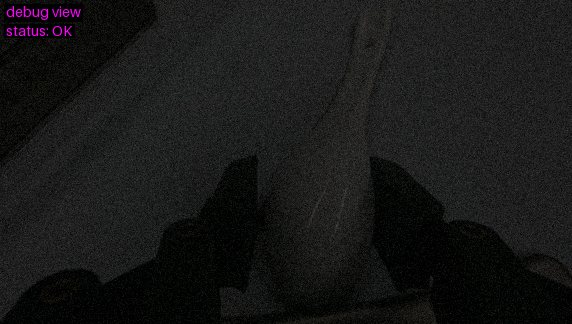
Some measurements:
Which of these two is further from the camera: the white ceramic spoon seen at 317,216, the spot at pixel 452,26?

the spot at pixel 452,26

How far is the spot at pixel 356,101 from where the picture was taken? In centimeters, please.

~11.5 centimeters

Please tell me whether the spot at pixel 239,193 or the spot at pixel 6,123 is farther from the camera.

the spot at pixel 6,123

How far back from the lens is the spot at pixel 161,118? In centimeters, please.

~13.3 centimeters

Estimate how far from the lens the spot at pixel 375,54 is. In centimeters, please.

~13.7 centimeters

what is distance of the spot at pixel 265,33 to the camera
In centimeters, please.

~15.1 centimeters

